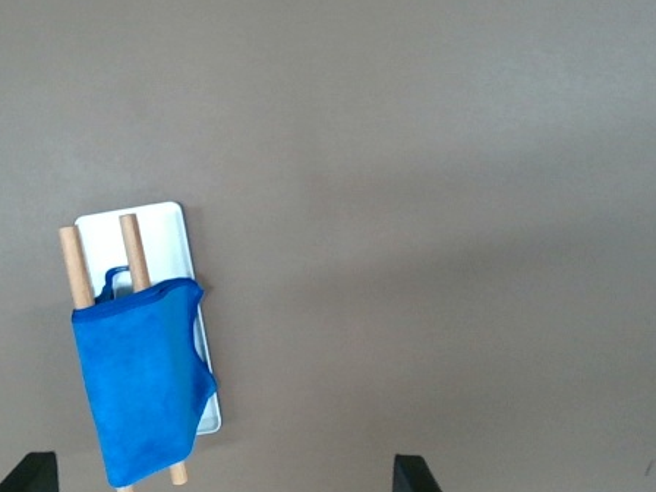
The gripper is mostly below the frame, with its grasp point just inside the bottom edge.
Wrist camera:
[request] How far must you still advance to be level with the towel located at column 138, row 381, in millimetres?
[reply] 297 millimetres.
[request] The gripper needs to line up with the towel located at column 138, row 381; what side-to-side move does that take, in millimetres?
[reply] Left 92 millimetres.
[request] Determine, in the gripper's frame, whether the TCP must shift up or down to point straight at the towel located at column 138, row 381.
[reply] Down.
